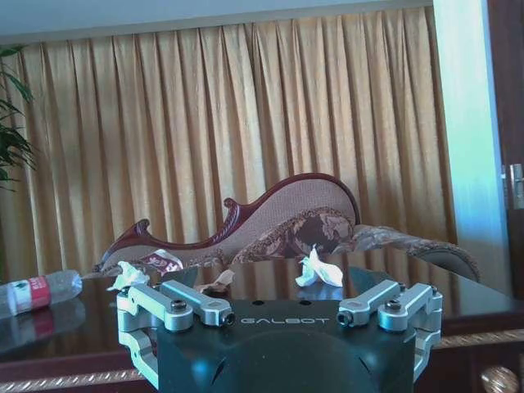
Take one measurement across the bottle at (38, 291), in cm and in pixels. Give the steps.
Physical size ≈ 5.8 cm
Opposite edges: (34, 278), (43, 306)
Apparent size = √((43 − 34)² + (306 − 278)²) = 29 px
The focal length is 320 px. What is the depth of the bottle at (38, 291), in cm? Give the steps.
Distance = focal length × physical size ÷ apparent size = 320 × 5.8 ÷ 29 = 64.0 cm
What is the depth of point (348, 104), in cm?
259.3
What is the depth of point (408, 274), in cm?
62.3
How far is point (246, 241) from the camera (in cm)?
197.1
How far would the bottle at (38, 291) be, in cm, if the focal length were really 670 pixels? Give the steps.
Distance = focal length × physical size ÷ apparent size = 670 × 5.8 ÷ 29 = 134.0 cm
